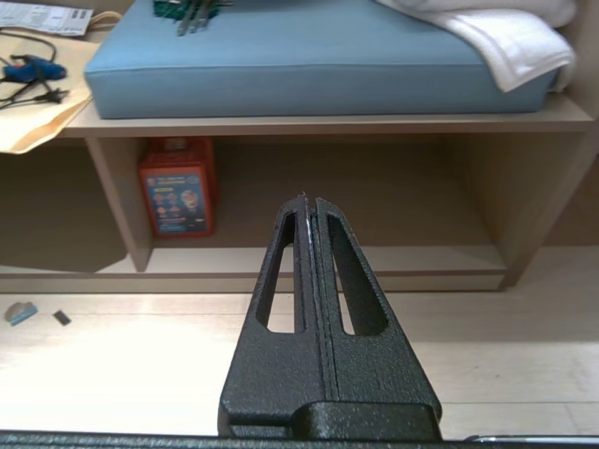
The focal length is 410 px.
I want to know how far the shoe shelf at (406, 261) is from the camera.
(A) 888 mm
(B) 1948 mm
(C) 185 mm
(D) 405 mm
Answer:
(A) 888 mm
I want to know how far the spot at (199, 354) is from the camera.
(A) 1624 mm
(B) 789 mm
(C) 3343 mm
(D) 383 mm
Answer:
(B) 789 mm
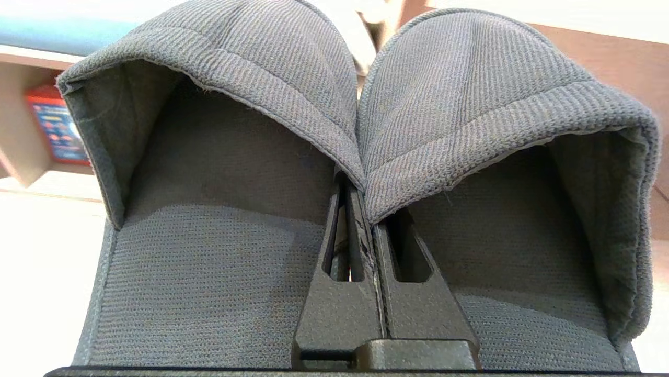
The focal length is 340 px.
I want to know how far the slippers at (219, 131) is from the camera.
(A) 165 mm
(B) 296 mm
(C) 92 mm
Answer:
(A) 165 mm
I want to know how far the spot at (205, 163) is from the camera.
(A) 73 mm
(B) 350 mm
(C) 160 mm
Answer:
(C) 160 mm
